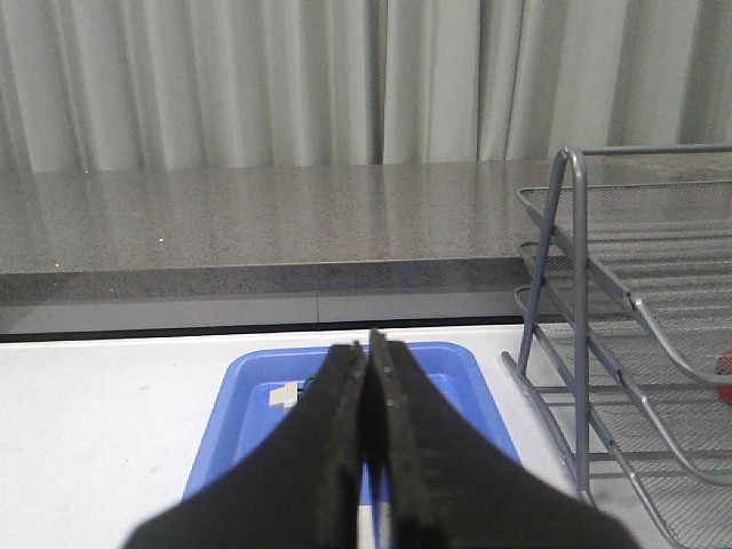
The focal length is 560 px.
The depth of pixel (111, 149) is one thousand two hundred nineteen millimetres.
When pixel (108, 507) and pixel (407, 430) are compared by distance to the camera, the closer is pixel (407, 430).
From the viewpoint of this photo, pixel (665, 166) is one thousand one hundred seventeen millimetres away.
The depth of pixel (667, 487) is four hundred fifty-four millimetres.
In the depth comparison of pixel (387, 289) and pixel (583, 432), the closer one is pixel (583, 432).
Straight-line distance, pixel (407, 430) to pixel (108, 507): four hundred seventy-seven millimetres.
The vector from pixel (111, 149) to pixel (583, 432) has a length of one thousand one hundred twenty-two millimetres.
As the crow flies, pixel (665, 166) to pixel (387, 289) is seven hundred twenty-one millimetres.
